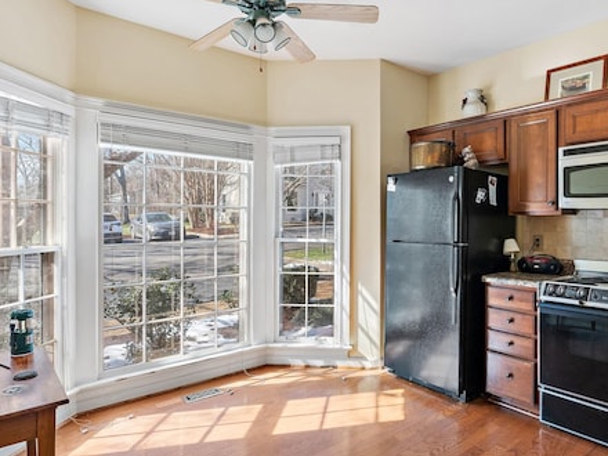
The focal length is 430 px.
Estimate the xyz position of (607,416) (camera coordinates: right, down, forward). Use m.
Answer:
(1.79, 1.11, 2.42)

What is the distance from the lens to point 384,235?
12.5 ft

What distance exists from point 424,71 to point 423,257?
1.88 metres

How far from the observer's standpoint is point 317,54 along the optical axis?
3.72m

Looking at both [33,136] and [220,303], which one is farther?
[220,303]

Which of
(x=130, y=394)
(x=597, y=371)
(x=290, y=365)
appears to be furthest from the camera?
(x=290, y=365)

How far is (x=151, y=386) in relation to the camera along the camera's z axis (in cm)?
340

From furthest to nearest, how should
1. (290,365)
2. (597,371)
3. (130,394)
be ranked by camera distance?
(290,365)
(130,394)
(597,371)

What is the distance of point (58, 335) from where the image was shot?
9.84 feet

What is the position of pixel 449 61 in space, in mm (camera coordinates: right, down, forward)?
(1315, -1494, 3787)

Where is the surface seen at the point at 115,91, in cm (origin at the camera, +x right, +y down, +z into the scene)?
(-135, -98, 320)

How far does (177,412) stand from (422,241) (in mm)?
2181

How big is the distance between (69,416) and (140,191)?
5.30 ft

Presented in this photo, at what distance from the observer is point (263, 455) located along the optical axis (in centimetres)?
249

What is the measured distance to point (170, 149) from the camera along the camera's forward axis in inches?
134

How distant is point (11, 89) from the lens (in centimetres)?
255

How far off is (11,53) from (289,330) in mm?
2870

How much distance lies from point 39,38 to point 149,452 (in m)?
2.58

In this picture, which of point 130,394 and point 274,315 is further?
point 274,315

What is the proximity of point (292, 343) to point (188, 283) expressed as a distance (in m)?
1.09

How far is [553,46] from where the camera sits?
10.6 ft

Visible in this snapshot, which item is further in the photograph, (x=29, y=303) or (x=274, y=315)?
(x=274, y=315)

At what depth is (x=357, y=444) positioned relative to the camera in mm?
2576
